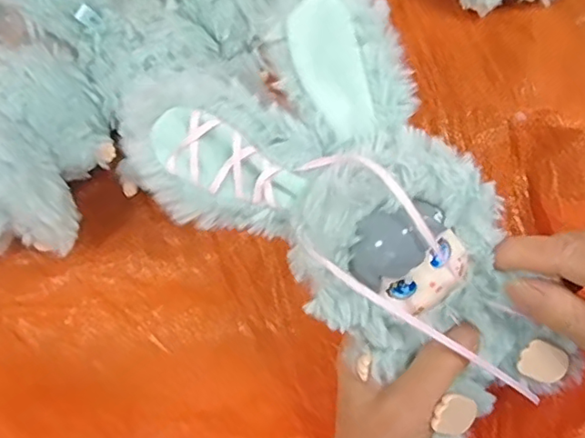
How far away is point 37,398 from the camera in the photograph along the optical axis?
0.347 metres

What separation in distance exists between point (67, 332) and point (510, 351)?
0.911 ft

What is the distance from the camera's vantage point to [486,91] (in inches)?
14.71

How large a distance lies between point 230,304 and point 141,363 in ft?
0.213

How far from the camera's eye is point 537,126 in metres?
0.358

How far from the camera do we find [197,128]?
10.41 inches

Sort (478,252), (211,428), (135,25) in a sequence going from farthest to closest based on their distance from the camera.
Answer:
(135,25) → (211,428) → (478,252)

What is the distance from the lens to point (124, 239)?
1.253 ft

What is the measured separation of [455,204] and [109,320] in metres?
0.247

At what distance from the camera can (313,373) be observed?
36.4cm

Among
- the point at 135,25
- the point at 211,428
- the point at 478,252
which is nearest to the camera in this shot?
the point at 478,252

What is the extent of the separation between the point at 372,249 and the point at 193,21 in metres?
0.226

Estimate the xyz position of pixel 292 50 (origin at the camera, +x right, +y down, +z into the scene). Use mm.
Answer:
(1, -80, 273)

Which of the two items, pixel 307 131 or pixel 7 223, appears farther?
pixel 7 223

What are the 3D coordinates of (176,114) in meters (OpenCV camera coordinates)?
(-0.051, -0.047, 0.265)

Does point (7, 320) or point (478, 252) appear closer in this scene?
point (478, 252)

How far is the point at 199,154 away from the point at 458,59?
0.720 feet

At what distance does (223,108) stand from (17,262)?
0.681 ft

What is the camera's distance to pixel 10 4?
1.196ft

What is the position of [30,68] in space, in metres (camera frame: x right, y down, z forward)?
(-0.158, -0.092, 0.376)

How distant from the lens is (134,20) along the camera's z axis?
37.2cm

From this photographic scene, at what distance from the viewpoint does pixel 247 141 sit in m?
0.263

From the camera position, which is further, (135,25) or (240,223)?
(135,25)
